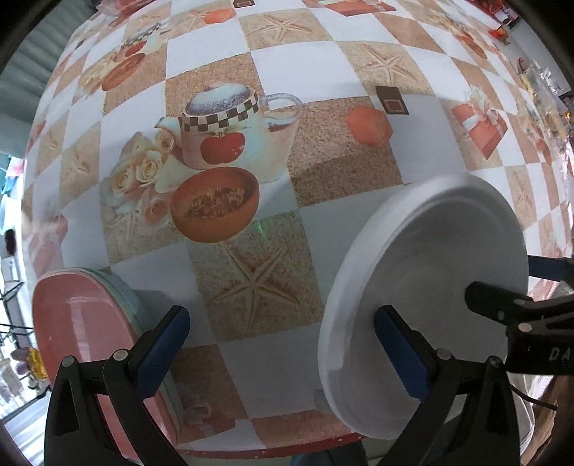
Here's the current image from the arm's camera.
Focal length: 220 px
**Camera-to-point at (x=291, y=222) range? Use a full sentence.**
From the viewpoint of this photo, the point at (x=291, y=222) is 115 mm away.

**Does the gap between the lens and the point at (x=125, y=195) exceed 170 mm? Write 1 for yes and 0 for no.**
0

**depth from camera for the point at (x=264, y=154)
Use a full sentence.**
The point at (x=264, y=154) lies at roughly 114 mm from the camera.

**how far between the point at (x=187, y=213) and the point at (x=444, y=328)
Use a full sentence.**
Going straight from the point at (x=187, y=213) to the point at (x=444, y=328) covers 178 mm.

**What's the 3D distance the point at (x=291, y=222) to the point at (x=264, y=154)? Use a full sentence.**
The 3D distance between the point at (x=291, y=222) and the point at (x=264, y=154) comes to 41 mm.

**distance camera the point at (x=258, y=85)
Use a full sentence.**
Seen from the camera, the point at (x=258, y=85) lies at a depth of 113 mm.

